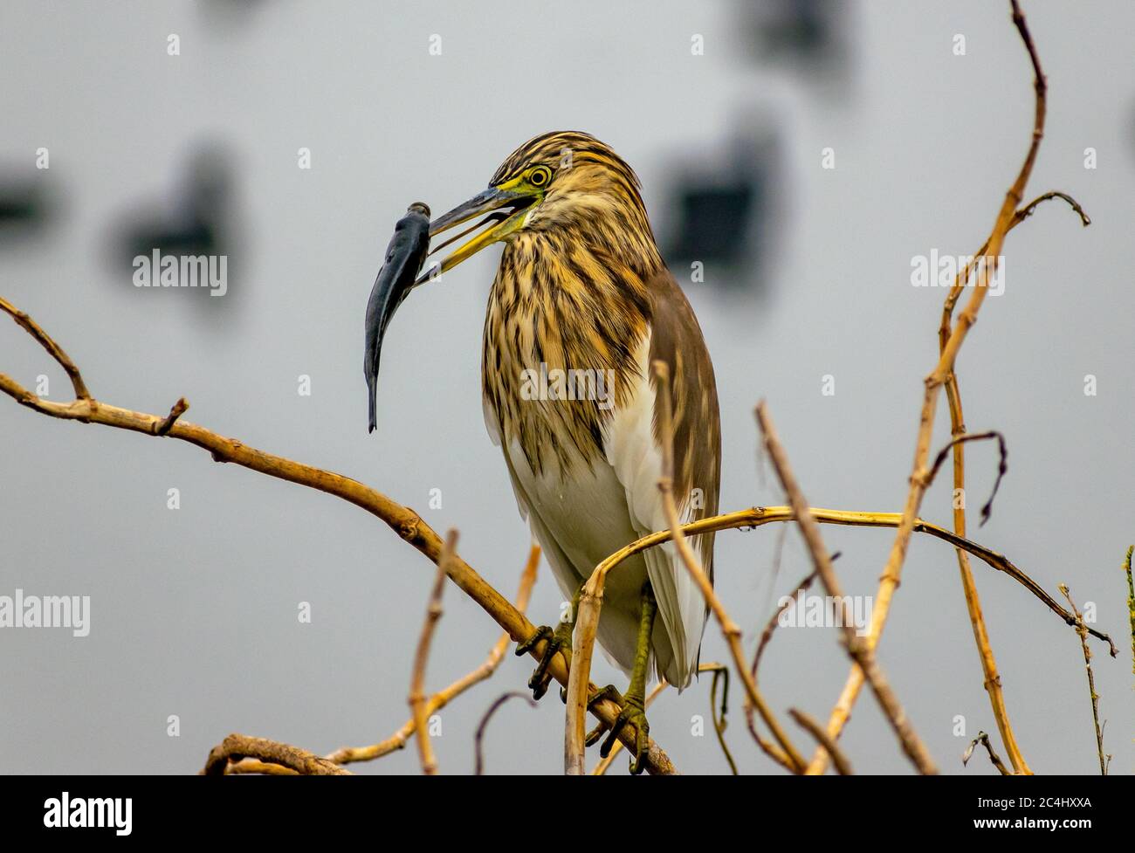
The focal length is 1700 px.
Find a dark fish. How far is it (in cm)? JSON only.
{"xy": [393, 288], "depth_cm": 82.4}
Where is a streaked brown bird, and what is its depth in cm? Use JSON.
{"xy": [596, 399], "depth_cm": 100.6}
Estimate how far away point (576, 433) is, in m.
1.01
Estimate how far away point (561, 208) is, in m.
1.05
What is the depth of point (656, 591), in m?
1.00
